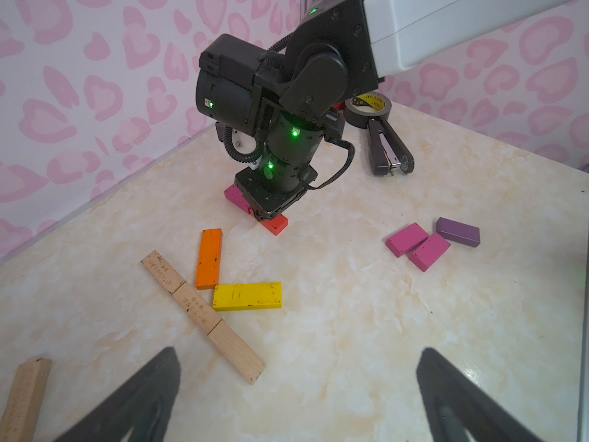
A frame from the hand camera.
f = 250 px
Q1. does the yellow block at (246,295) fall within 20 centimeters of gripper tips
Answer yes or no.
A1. No.

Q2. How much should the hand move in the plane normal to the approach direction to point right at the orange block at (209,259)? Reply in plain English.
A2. The in-plane displacement from the gripper axis to the orange block at (209,259) amounts to 5.1 inches left and 4.9 inches down.

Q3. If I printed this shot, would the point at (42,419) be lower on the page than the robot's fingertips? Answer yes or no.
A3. Yes.

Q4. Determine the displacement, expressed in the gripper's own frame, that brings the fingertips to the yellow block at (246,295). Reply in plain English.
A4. The TCP reaches the yellow block at (246,295) after a tool-frame translation of 2.7 inches left, 5.7 inches down and 7.5 inches forward.

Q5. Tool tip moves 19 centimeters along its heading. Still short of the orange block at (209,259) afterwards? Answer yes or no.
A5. Yes.

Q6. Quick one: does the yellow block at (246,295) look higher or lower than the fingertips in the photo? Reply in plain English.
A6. In the photo, the yellow block at (246,295) appears higher than the fingertips.

